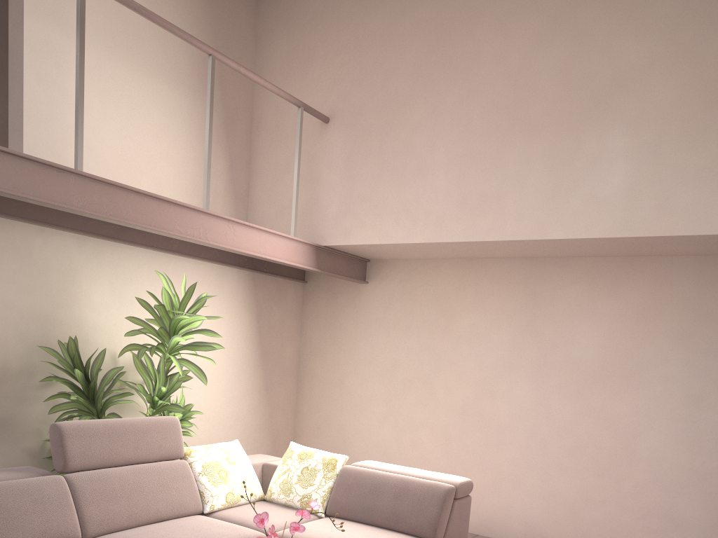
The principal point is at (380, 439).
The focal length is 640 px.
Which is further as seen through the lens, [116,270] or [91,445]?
[116,270]

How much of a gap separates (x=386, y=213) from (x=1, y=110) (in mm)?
3405

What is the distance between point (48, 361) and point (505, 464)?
3.36 m

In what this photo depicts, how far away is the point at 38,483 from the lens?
3.06 meters

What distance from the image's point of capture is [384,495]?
382 centimetres

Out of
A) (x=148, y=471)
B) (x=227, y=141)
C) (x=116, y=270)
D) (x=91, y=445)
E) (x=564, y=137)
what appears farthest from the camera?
(x=227, y=141)

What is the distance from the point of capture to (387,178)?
4.71 metres

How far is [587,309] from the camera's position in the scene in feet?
15.3

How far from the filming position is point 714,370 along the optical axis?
14.0 feet

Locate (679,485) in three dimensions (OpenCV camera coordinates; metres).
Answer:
(2.08, 0.32, 4.43)

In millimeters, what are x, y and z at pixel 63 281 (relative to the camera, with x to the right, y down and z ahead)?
(-2019, -1003, 4047)

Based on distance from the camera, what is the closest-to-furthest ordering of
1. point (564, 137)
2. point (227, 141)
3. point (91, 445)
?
point (91, 445) → point (564, 137) → point (227, 141)

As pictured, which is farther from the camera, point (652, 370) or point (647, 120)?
point (652, 370)

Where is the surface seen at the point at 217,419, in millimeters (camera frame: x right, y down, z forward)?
(-1367, -163, 5337)

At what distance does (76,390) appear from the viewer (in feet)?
12.6

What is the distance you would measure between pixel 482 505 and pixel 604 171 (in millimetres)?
2615

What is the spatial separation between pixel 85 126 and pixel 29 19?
61cm

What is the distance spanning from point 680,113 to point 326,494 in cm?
306

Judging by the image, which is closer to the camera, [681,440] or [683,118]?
[683,118]

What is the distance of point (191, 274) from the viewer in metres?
4.90

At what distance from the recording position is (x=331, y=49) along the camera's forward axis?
16.0 ft

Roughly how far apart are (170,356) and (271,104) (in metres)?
2.58

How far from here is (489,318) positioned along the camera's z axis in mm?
5079
